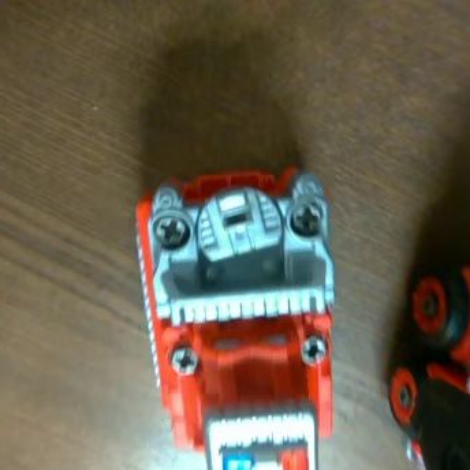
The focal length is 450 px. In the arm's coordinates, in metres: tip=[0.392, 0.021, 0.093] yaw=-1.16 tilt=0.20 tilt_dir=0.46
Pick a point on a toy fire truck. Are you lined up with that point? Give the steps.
Toy fire truck: pixel (234, 252)
Going straight down, the gripper lands at: (179, 327)
Offset right in the picture ≈ 0.016 m
Offset up in the picture ≈ 0.025 m
Picture right, in the arm's axes = (cos(yaw), sin(yaw)) = (cos(-1.16), sin(-1.16)) = (0.399, -0.917)
Picture up, in the arm's axes = (-sin(yaw), cos(yaw)) = (0.917, 0.399)
Move = offset right · picture right + offset up · picture up = 0.016 · (0.399, -0.917) + 0.025 · (0.917, 0.399) = (0.029, -0.005) m
Goal = tip + move = (0.392, 0.021) + (0.029, -0.005) = (0.421, 0.016) m
Distance to move = √(0.029² + (-0.005)²) = 0.029 m
Lined up (within 0.02 m)? 0.029 ≥ 0.02, so no
